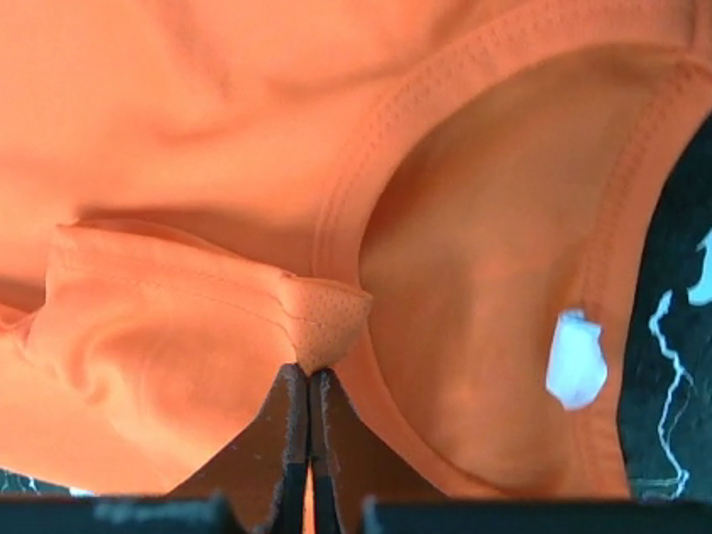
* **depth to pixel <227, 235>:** 21.7 cm
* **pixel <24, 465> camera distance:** 30.4 cm
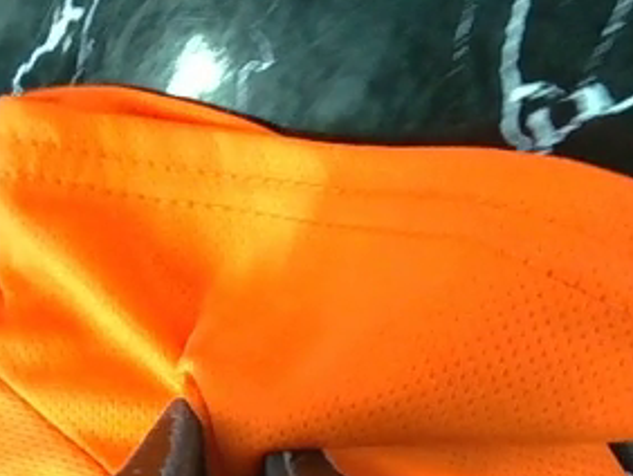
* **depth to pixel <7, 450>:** 16.7 cm
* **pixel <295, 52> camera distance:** 15.9 cm
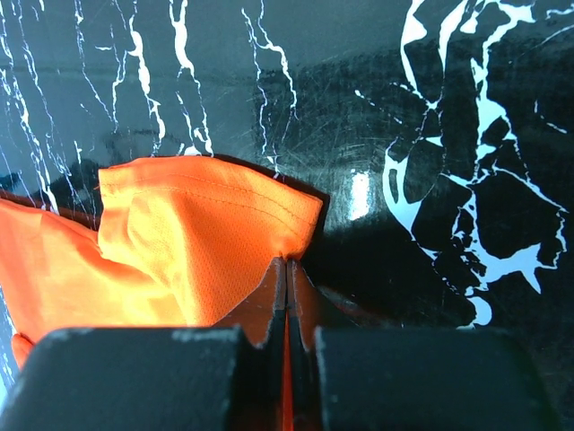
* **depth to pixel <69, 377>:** 3.1 cm
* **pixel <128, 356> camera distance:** 3.2 cm
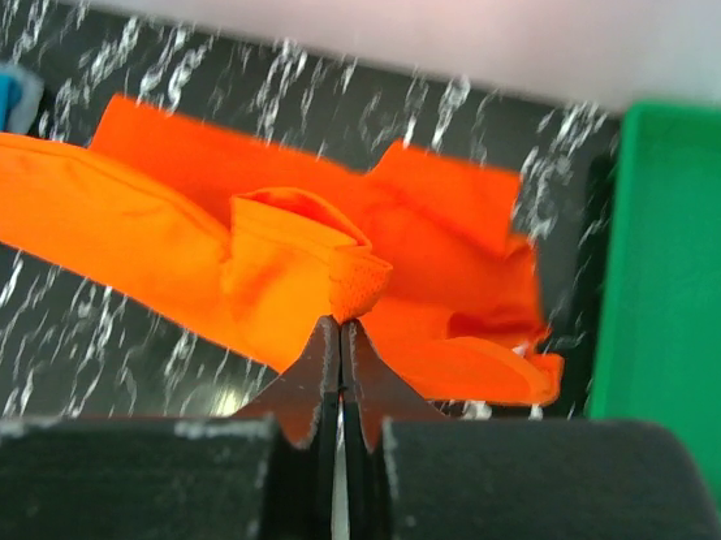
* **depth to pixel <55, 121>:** 65.5 cm
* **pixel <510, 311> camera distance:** 50.1 cm
